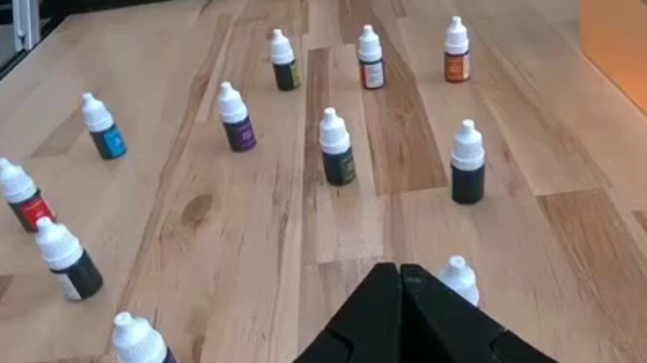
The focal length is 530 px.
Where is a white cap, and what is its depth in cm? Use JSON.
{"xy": [139, 344], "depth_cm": 20.2}
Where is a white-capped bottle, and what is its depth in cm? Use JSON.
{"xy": [70, 264], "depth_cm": 26.3}
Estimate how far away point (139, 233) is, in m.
0.316
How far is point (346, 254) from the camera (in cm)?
28.0
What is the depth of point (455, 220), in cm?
28.9
